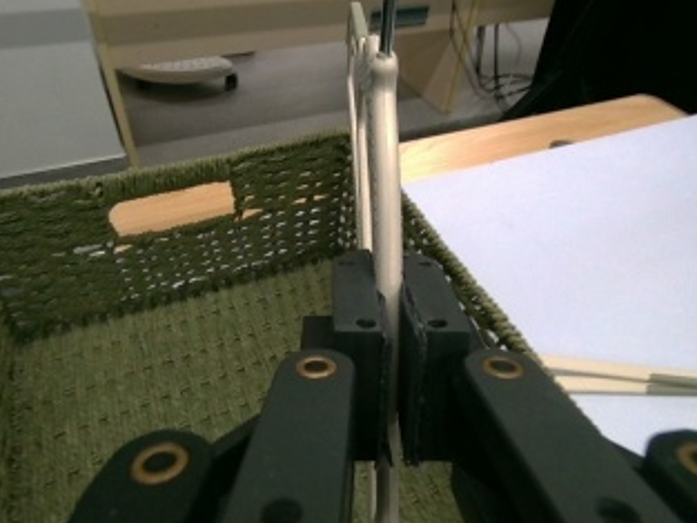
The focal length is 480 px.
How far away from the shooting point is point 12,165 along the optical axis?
1239 mm

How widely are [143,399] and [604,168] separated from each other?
535mm

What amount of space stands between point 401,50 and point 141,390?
6.342ft

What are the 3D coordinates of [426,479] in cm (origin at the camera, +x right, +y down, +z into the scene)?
(4.7, 13.1, 29.0)

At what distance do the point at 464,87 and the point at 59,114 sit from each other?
55.62 inches

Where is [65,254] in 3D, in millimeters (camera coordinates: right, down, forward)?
(-183, -4, 303)

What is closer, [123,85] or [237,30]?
[237,30]

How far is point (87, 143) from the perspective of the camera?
129.9 centimetres

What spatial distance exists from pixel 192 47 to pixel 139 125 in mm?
429

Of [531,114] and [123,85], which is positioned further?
[123,85]

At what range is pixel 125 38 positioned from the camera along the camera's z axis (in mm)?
1222

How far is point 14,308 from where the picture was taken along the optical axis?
1.030ft

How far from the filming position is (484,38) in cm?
190.8

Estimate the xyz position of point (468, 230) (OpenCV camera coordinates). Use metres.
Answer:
(0.113, -0.029, 0.462)

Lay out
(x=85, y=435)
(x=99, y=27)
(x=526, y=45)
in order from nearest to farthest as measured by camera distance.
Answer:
(x=85, y=435), (x=99, y=27), (x=526, y=45)

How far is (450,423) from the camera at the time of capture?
81 mm

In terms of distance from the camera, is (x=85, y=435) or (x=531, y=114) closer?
(x=85, y=435)

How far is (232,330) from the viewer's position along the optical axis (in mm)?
349

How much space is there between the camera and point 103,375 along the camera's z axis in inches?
12.43

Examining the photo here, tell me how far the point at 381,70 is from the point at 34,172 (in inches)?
58.72

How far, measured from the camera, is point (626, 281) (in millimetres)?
432

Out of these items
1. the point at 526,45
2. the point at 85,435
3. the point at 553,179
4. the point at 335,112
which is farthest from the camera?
the point at 526,45

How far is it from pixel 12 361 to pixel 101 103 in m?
1.15
